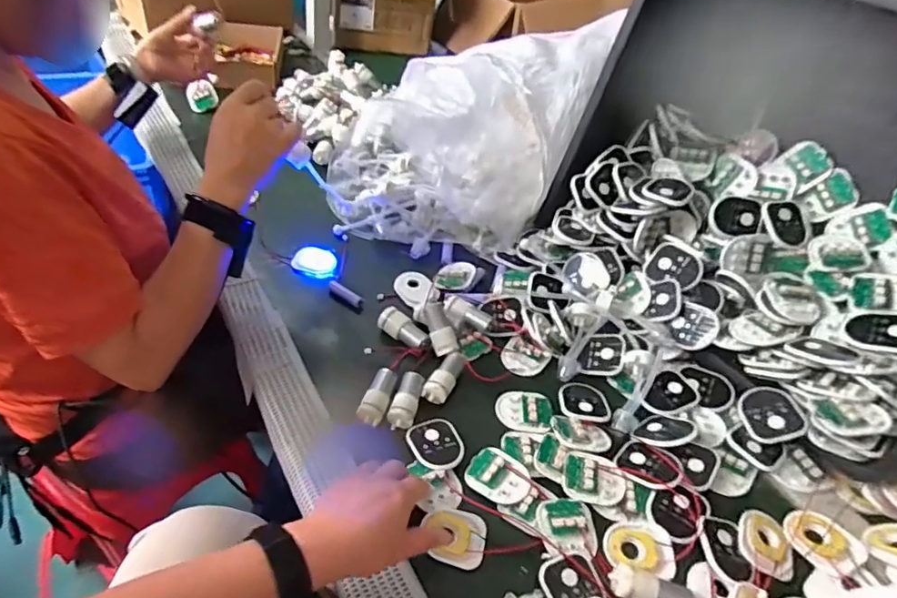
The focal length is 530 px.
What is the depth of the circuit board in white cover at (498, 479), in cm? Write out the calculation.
Endpoints: (472, 457), (528, 496)
True size ≈ 6.5 cm
Apparent size = √((528 − 472)² + (496 − 457)²) = 68 px
Distance = focal length × true size / apparent size = 530 × 6.5 / 68 = 50.7 cm
